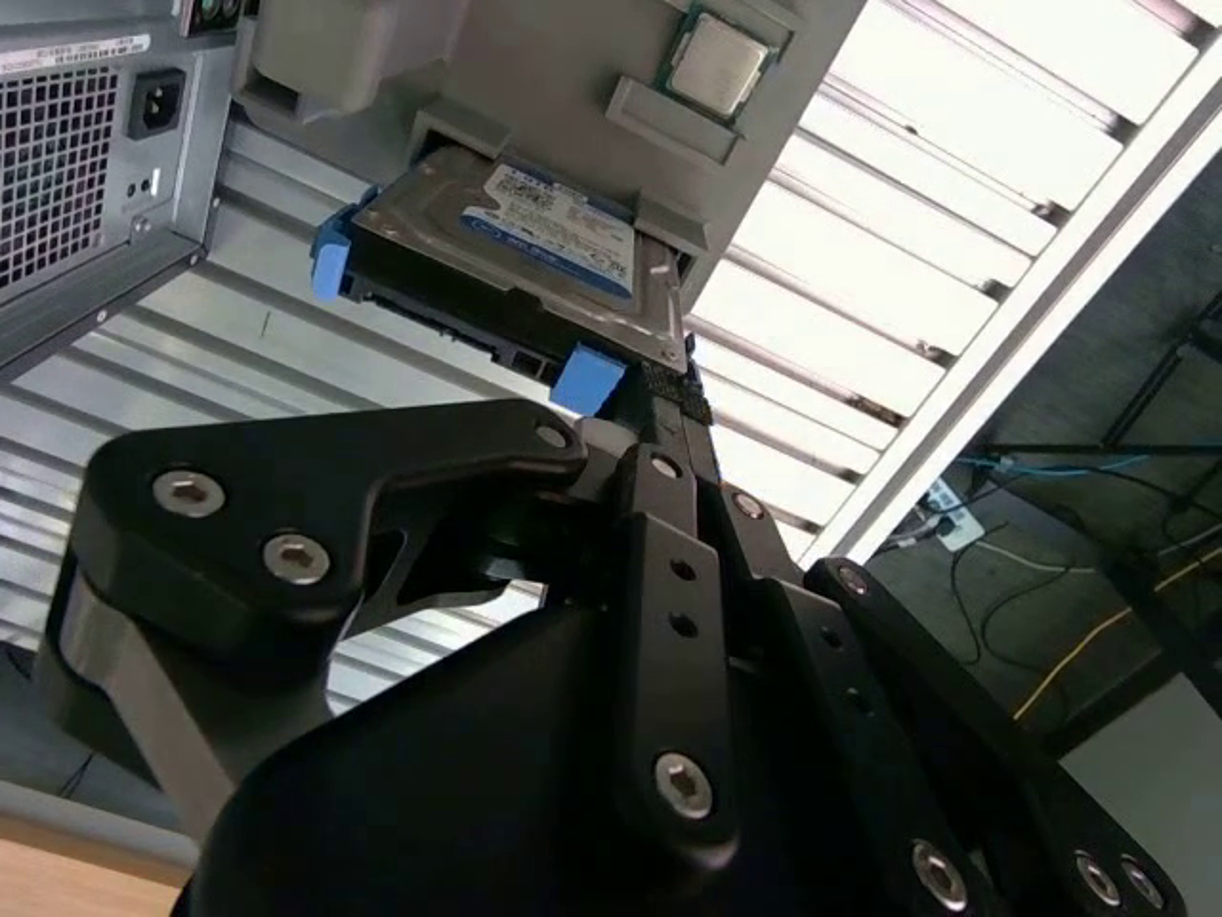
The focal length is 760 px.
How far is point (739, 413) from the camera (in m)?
0.404
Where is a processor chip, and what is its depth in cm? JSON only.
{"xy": [718, 62], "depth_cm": 29.8}
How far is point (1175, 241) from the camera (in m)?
1.146
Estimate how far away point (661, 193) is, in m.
0.334
